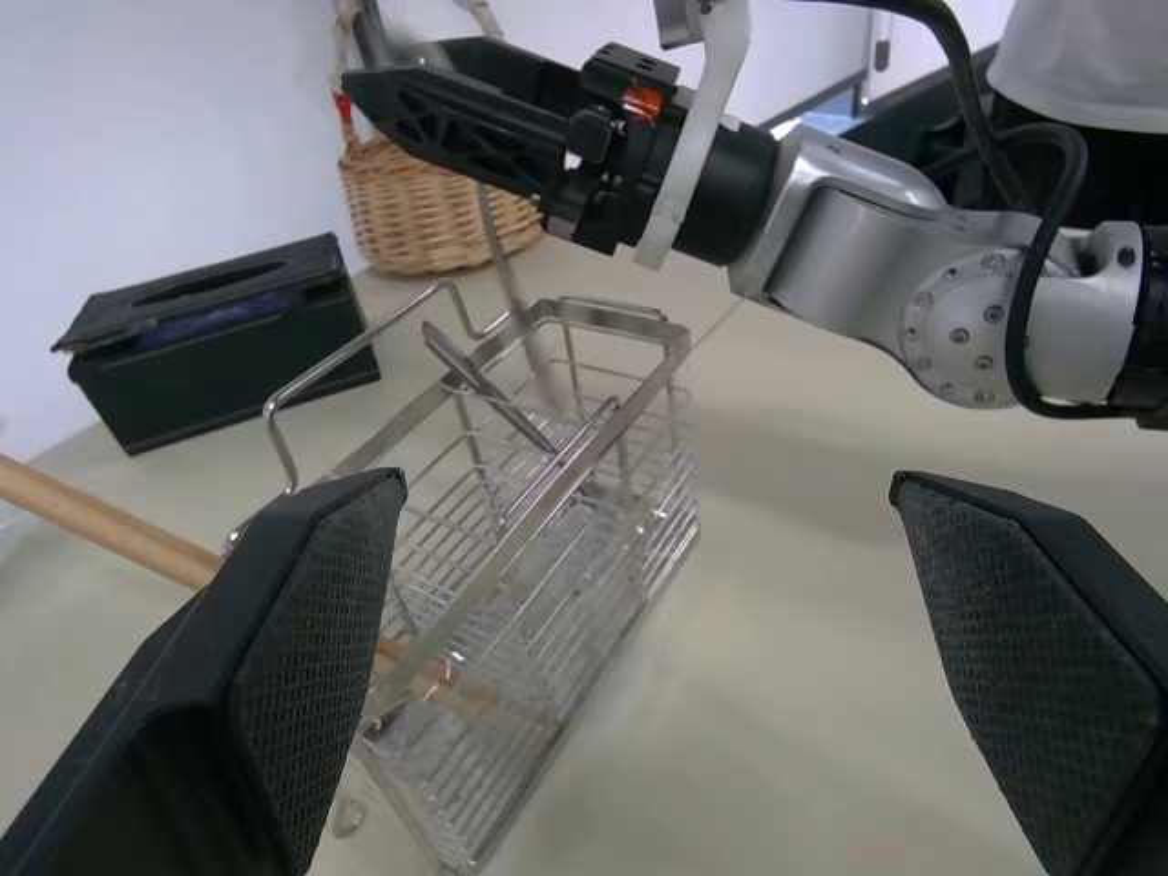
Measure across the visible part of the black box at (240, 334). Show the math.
Real size ~ 19.6 cm
Opposite edges: (79, 386), (357, 297)
Apparent size = sqrt((357 - 79)**2 + (386 - 297)**2) = 292 px
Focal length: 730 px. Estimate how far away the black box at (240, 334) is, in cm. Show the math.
Depth = focal length * real size / apparent size = 730 * 19.6 / 292 = 49.0 cm
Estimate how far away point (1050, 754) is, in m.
0.069
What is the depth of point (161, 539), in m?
0.217
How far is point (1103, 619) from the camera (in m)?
0.063
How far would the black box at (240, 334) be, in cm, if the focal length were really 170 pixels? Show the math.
Depth = focal length * real size / apparent size = 170 * 19.6 / 292 = 11.4 cm
